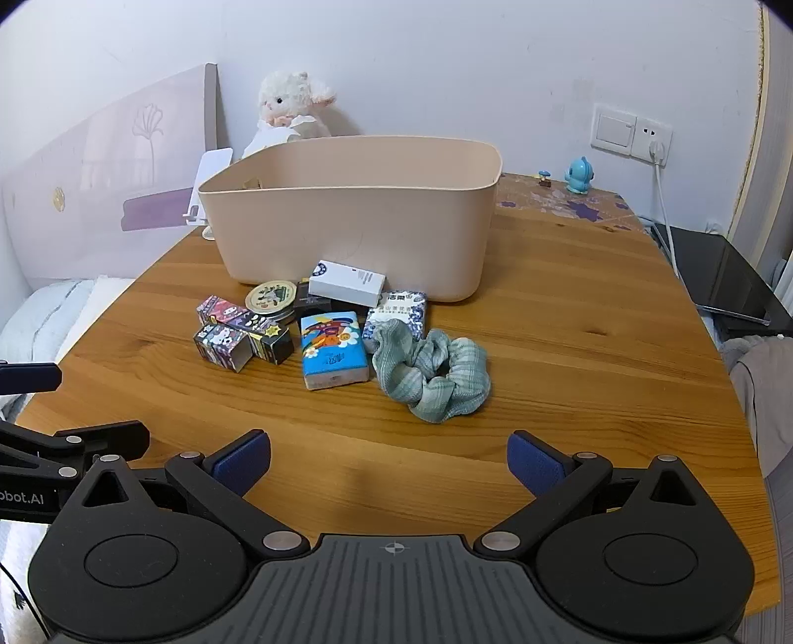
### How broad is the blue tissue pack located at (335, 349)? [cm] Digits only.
4.7

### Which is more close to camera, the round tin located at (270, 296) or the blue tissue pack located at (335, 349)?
blue tissue pack

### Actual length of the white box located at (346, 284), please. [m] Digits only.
0.062

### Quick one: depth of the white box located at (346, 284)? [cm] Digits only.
30.4

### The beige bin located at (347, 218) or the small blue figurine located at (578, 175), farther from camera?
small blue figurine

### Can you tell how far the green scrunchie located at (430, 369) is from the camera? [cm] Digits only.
25.7

